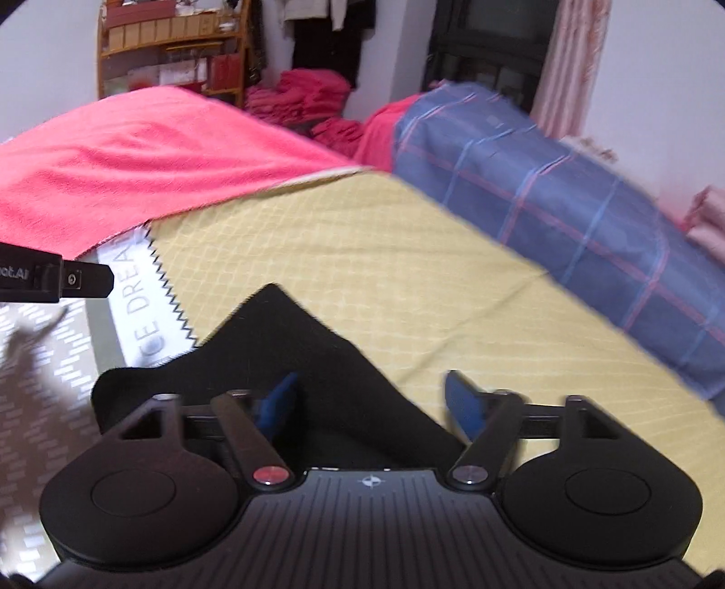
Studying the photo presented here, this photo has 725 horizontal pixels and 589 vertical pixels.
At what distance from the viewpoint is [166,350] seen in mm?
192

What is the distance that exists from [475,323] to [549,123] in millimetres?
1288

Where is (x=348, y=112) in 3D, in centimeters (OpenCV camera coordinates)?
(-13.5, -109.0, 179.6)

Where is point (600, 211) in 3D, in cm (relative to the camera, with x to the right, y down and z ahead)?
(48.1, -17.7, 57.7)

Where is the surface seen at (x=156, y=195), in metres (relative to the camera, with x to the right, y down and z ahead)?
(-0.231, -0.108, 0.300)

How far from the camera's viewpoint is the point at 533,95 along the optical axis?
1219 millimetres

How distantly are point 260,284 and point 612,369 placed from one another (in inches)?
10.98

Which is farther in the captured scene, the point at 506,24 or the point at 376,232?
the point at 506,24

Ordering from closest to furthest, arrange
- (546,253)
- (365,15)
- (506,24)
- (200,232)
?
(200,232) < (546,253) < (506,24) < (365,15)

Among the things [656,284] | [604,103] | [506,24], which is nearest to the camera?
[656,284]

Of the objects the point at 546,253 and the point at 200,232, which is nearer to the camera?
the point at 200,232

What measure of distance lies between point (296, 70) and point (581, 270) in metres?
1.774

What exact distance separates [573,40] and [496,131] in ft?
2.282

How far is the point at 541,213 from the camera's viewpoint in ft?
2.035

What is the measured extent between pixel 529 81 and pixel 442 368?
1.615 metres

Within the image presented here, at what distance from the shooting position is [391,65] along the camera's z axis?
146.4 cm

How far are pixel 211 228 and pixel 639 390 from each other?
0.387 meters

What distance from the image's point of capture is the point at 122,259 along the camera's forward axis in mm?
230

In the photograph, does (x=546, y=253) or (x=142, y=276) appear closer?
(x=142, y=276)

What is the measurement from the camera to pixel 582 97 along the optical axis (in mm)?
929

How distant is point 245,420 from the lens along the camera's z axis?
0.077 metres

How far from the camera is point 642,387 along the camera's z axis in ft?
0.661

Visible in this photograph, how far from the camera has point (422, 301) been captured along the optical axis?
237mm
